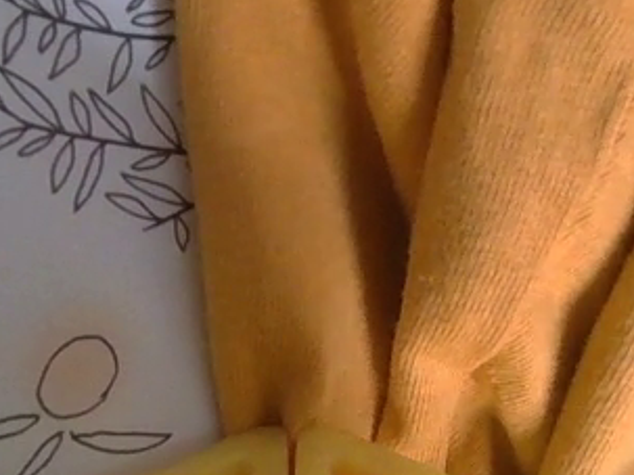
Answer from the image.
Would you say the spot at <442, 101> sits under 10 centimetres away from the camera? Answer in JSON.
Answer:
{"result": true}
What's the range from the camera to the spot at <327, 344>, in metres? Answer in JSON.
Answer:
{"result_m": 0.08}
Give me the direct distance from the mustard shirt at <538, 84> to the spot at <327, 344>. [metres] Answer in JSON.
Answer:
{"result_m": 0.03}
